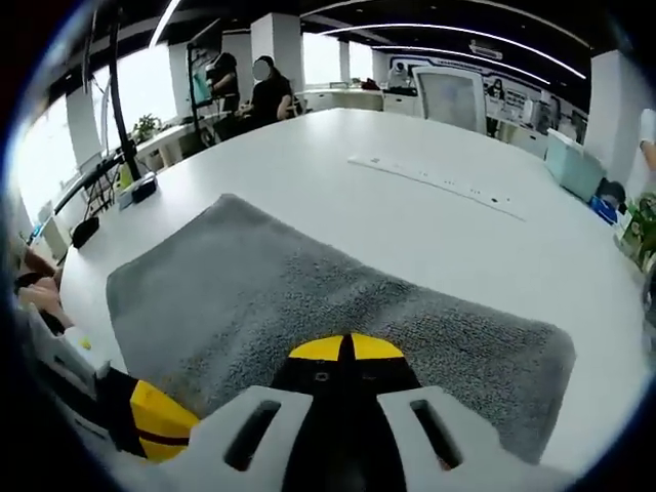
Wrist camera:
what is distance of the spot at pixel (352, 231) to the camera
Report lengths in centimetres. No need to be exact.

20 centimetres.

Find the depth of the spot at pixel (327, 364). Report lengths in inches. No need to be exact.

3 inches.

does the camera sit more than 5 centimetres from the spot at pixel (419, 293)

Yep.

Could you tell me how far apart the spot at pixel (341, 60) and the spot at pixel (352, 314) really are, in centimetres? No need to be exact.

628 centimetres.

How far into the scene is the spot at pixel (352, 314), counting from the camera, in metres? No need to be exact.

0.13 metres.

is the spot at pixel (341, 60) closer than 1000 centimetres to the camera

Yep.

